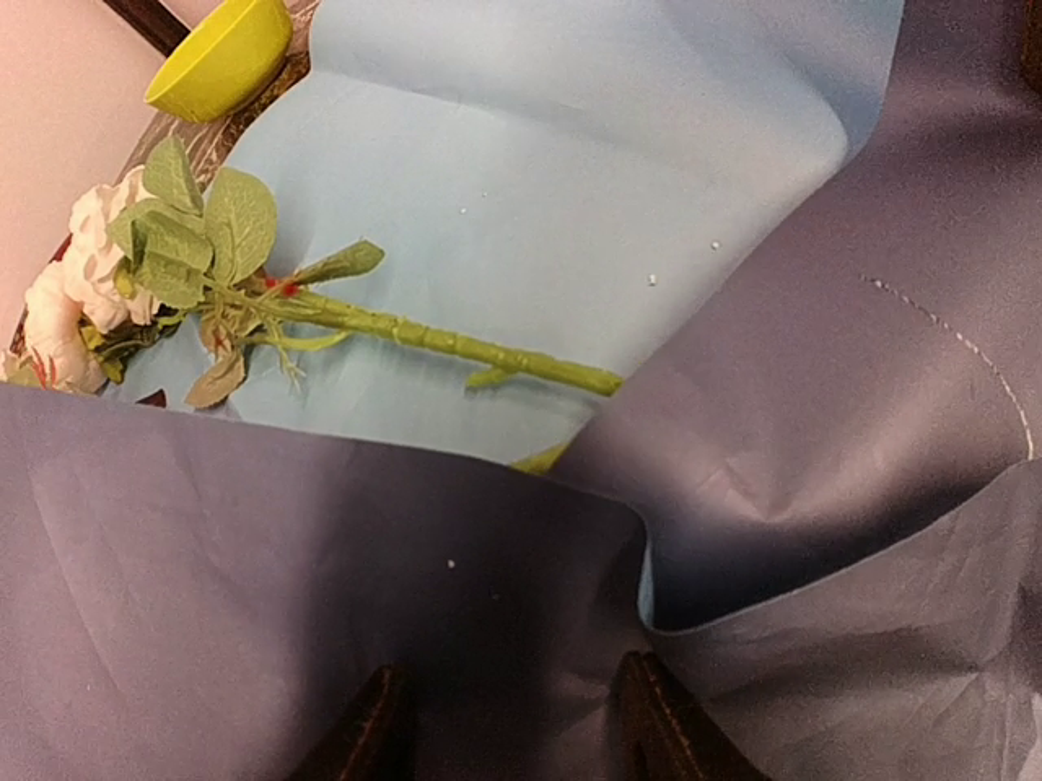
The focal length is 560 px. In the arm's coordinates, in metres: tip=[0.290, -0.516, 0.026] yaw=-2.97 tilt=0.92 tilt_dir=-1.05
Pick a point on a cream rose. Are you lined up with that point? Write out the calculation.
Cream rose: at (91, 259)
Going straight down, the gripper lands at: (520, 688)
Error right in the picture ≈ -0.166 m
Error up in the picture ≈ 0.136 m
Picture right, in the arm's axes = (cos(yaw), sin(yaw)) = (cos(-2.97), sin(-2.97)) = (-0.985, -0.171)
Picture up, in the arm's axes = (-sin(yaw), cos(yaw)) = (0.171, -0.985)
Move = error right * picture right + error up * picture up = -0.166 * (-0.985, -0.171) + 0.136 * (0.171, -0.985) = (0.187, -0.106) m
Goal = tip + move = (0.290, -0.516) + (0.187, -0.106) = (0.477, -0.622) m
Distance to move = sqrt(0.187^2 + (-0.106)^2) = 0.215 m
Lined up (within 0.02 m)? 0.215 >= 0.02, so no
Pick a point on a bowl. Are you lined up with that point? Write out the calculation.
Bowl: at (230, 57)
Going straight down, the gripper lands at: (520, 688)
Error right in the picture ≈ -0.167 m
Error up in the picture ≈ 0.301 m
Picture right, in the arm's axes = (cos(yaw), sin(yaw)) = (cos(-2.97), sin(-2.97)) = (-0.985, -0.171)
Picture up, in the arm's axes = (-sin(yaw), cos(yaw)) = (0.171, -0.985)
Move = error right * picture right + error up * picture up = -0.167 * (-0.985, -0.171) + 0.301 * (0.171, -0.985) = (0.216, -0.268) m
Goal = tip + move = (0.290, -0.516) + (0.216, -0.268) = (0.506, -0.784) m
Distance to move = sqrt(0.216^2 + (-0.268)^2) = 0.344 m
Lined up (within 0.02 m)? 0.344 >= 0.02, so no
